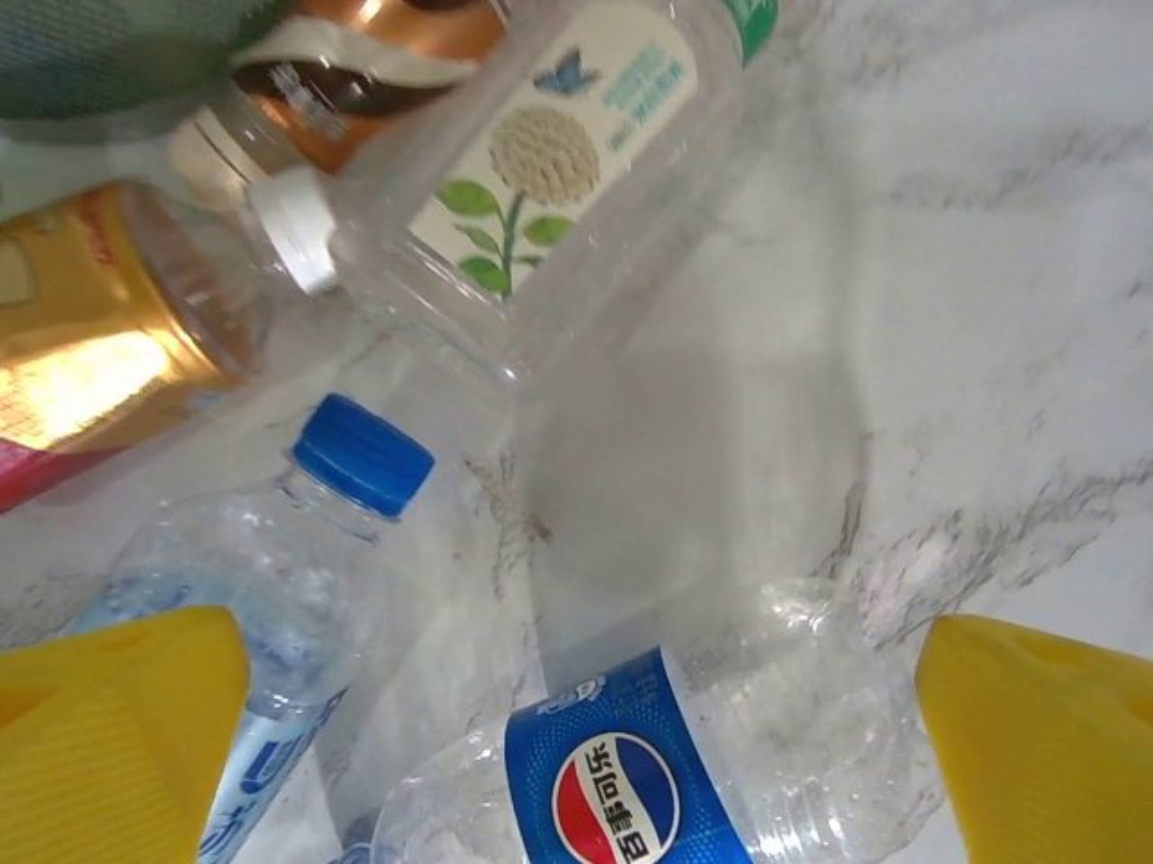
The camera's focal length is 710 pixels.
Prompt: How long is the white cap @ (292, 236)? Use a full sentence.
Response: The true length of the white cap @ (292, 236), not its pixel size, is 0.029 m.

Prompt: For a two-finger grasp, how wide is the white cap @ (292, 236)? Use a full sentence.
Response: The white cap @ (292, 236) is approximately 0.016 m in width.

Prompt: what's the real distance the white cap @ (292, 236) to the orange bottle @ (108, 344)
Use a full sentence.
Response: Measured in 3D, the distance from the white cap @ (292, 236) to the orange bottle @ (108, 344) is 0.047 m.

